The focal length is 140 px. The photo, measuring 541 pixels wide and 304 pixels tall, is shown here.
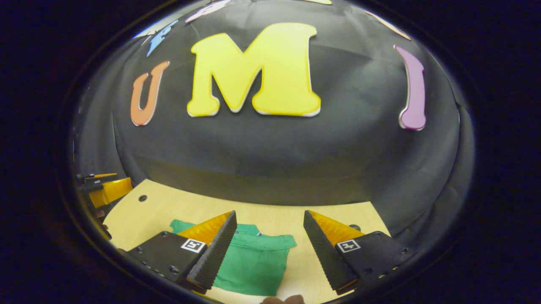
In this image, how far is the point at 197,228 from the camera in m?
0.094

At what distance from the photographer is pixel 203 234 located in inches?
3.42

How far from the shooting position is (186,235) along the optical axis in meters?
0.078

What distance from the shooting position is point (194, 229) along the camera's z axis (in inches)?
3.57
